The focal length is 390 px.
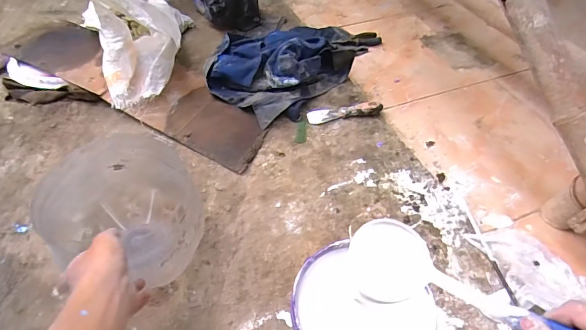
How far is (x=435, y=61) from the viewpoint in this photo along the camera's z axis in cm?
123.7

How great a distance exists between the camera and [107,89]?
3.271 feet

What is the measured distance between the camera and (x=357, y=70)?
1160 mm

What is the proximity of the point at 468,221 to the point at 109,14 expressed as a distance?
0.95m

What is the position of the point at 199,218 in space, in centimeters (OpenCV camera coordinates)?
(-16.0, 9.1, 67.4)

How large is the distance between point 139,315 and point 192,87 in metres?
0.60

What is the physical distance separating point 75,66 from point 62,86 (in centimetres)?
7.3

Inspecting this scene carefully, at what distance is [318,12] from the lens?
1421 millimetres

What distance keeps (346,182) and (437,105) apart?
39.8 centimetres

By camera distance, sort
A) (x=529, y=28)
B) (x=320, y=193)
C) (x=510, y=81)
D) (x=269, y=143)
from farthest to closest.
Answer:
(x=510, y=81)
(x=269, y=143)
(x=320, y=193)
(x=529, y=28)

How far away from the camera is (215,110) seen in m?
1.01

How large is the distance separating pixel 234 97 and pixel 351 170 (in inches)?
14.41

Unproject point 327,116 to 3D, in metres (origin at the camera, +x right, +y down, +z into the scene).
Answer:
(0.089, -0.126, 1.018)

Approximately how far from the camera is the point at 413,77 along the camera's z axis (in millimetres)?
1177

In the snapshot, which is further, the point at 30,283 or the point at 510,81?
the point at 510,81

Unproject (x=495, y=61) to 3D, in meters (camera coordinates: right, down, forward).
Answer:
(0.637, -0.325, 1.239)

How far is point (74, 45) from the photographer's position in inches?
44.57

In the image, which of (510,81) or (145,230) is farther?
(510,81)

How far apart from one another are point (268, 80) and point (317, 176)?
294 millimetres

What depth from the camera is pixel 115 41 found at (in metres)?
0.96

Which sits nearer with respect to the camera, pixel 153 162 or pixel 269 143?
pixel 153 162

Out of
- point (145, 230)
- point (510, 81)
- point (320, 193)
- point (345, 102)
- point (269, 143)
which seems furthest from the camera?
point (510, 81)

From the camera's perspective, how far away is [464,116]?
106.6 cm
